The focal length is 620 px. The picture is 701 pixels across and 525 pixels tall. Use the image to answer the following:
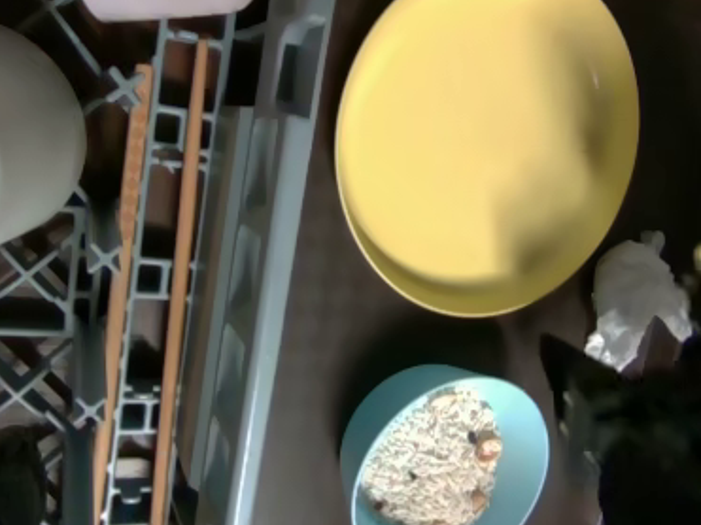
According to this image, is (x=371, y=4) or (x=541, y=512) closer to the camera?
(x=371, y=4)

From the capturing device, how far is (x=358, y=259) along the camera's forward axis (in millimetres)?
324

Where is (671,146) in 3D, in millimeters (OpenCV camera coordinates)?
(200, -73, 390)

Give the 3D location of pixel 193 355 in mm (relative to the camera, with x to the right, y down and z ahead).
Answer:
(-70, 42, 272)

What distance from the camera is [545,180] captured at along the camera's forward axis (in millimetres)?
355

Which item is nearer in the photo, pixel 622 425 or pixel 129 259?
pixel 129 259

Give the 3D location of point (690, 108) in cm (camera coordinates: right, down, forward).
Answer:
(21.1, -9.6, 38.9)

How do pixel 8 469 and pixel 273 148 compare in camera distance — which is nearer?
pixel 8 469

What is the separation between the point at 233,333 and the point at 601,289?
0.811 feet

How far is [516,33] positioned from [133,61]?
0.642 feet

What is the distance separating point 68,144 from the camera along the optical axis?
0.203 meters

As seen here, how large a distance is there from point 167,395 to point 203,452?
41mm

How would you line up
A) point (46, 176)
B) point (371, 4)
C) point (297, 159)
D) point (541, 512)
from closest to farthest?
point (46, 176) → point (297, 159) → point (371, 4) → point (541, 512)

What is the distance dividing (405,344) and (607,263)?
0.464 feet

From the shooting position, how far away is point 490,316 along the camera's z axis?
0.344 meters

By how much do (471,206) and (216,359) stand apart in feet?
0.550

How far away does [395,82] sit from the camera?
30.5cm

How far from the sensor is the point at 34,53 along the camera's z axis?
0.206 m

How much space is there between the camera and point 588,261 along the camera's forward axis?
387mm

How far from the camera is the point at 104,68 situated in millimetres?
246

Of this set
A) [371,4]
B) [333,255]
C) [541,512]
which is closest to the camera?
[371,4]

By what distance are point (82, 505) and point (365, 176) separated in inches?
7.88

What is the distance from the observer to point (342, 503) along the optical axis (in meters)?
0.359
